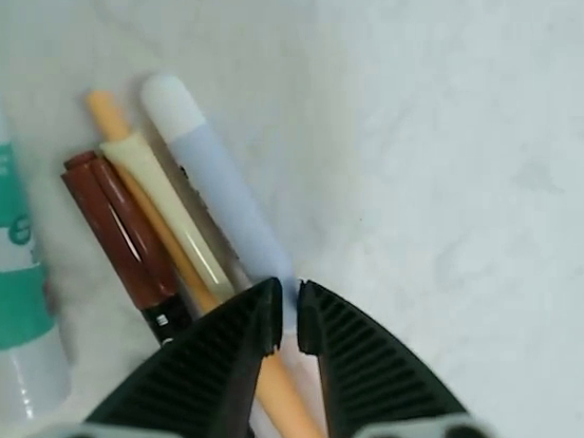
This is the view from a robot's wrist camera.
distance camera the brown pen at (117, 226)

I'd say 12.2 cm.

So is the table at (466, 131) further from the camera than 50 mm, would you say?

yes

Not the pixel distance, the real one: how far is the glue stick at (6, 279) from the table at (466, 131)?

That's roughly 11.9 cm.

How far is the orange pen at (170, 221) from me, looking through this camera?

Depth: 12.4 cm.

